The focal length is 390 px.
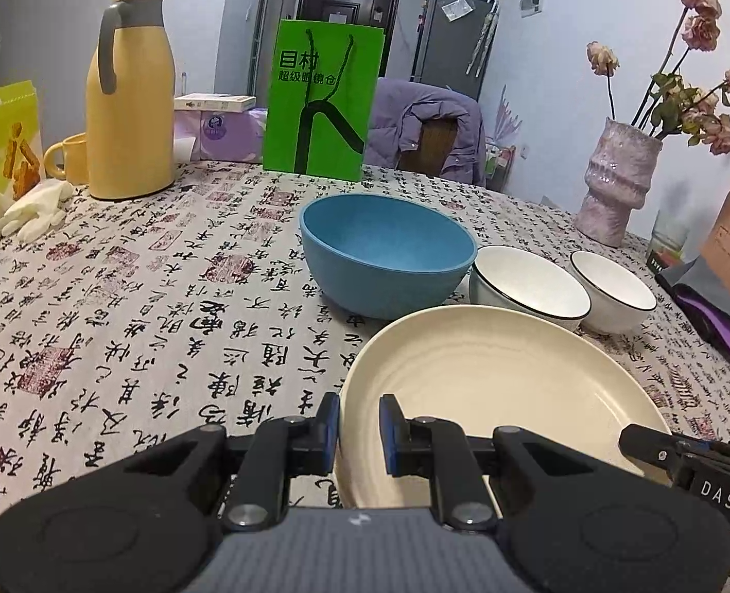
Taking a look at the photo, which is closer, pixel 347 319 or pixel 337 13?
pixel 347 319

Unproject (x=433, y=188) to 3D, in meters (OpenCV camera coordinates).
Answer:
(0.127, -0.200, 0.688)

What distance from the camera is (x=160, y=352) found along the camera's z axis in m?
0.247

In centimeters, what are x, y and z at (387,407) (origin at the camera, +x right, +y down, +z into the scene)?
(0.8, 3.8, 12.8)

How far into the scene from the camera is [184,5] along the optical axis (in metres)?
1.945

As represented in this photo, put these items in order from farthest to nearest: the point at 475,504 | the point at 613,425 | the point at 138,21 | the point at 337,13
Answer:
the point at 337,13 → the point at 138,21 → the point at 613,425 → the point at 475,504

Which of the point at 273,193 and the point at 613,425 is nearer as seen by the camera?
the point at 613,425

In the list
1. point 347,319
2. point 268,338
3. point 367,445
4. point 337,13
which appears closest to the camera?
point 367,445

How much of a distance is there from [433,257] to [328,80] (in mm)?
387

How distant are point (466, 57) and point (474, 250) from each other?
304.1 cm

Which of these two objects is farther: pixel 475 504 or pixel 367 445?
pixel 367 445

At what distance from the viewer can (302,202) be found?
1.712 feet

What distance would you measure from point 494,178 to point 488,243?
174.6 cm

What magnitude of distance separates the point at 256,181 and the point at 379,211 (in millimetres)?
277

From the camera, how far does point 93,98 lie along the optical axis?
1.204 feet

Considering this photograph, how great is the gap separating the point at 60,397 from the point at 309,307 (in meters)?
0.211

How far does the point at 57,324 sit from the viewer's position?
0.796 feet

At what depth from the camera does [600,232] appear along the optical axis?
0.636 metres

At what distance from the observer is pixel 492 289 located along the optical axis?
0.928ft

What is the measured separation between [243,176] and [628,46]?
1.400 metres

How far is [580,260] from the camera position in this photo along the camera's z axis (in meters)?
0.393

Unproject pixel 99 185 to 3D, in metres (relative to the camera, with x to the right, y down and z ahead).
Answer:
(-0.377, -0.162, 0.437)

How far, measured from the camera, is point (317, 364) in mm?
268
